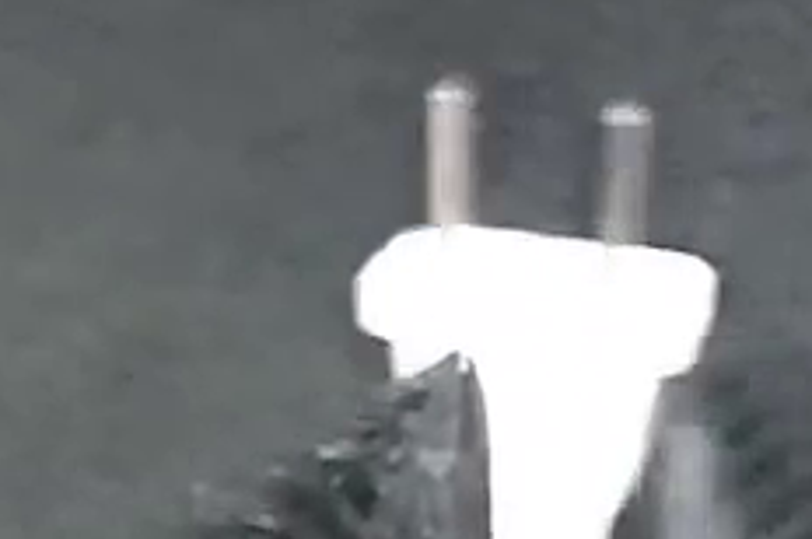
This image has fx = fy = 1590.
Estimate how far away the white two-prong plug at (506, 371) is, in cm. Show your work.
Actual size: about 2.5 cm
Edges: (357, 319), (651, 423)
Size in the image = sqrt((651 - 357)^2 + (423 - 319)^2) = 312 px
Distance from the camera = focal length * actual size / size in the image = 1590 * 2.5 / 312 = 12.7 cm
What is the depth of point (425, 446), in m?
0.115
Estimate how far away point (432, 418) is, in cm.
11.7
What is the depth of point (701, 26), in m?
0.120
